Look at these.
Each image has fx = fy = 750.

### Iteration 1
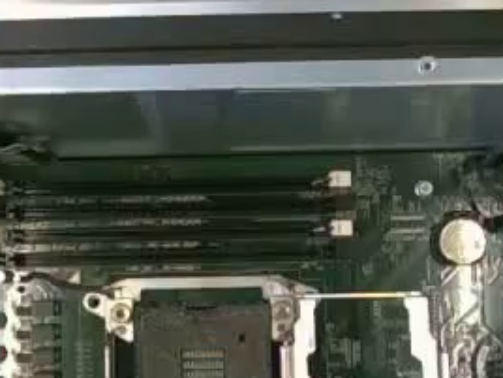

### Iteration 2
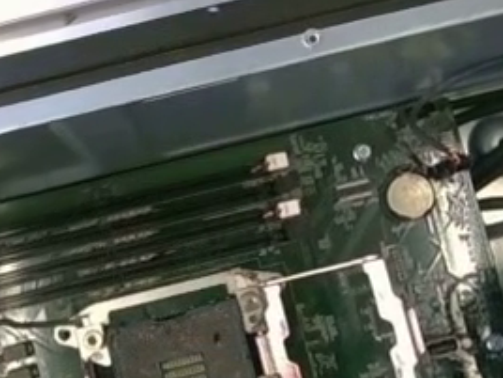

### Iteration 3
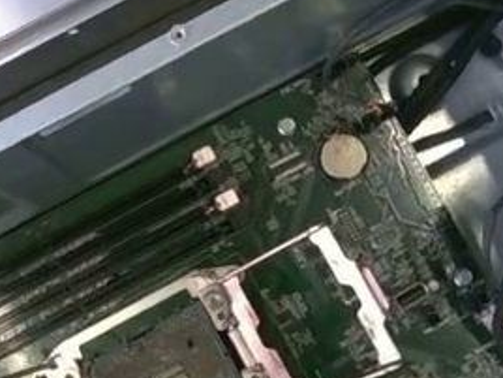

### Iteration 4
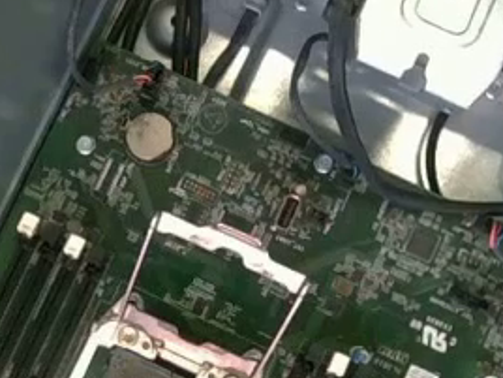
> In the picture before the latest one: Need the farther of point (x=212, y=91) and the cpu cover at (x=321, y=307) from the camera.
the cpu cover at (x=321, y=307)

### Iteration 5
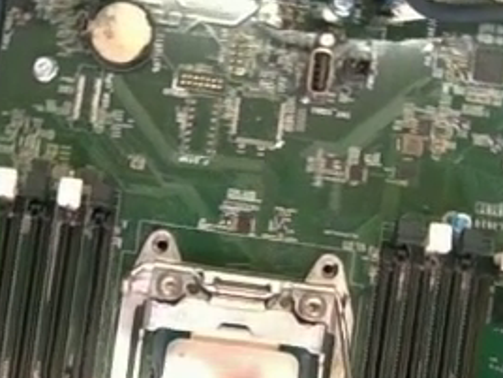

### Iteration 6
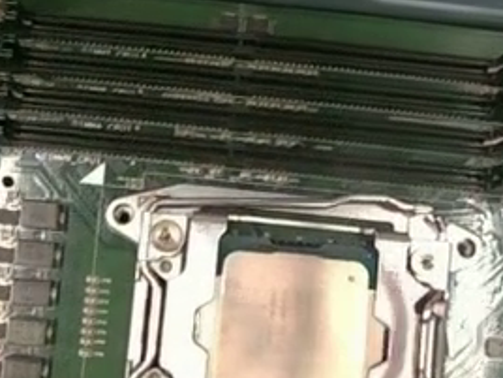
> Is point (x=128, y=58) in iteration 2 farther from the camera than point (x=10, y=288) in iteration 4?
no
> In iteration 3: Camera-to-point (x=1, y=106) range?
176 mm
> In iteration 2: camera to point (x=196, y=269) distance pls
323 mm
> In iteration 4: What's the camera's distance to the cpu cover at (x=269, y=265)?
302 mm
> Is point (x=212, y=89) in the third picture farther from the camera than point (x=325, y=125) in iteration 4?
no
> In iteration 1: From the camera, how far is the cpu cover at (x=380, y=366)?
325 mm
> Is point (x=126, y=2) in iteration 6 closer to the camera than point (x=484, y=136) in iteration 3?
yes
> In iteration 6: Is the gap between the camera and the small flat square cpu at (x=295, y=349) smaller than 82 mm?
no
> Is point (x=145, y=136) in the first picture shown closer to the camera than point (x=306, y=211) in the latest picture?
no
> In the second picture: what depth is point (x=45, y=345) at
316 mm
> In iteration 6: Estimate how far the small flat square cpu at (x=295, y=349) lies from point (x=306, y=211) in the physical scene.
37 mm
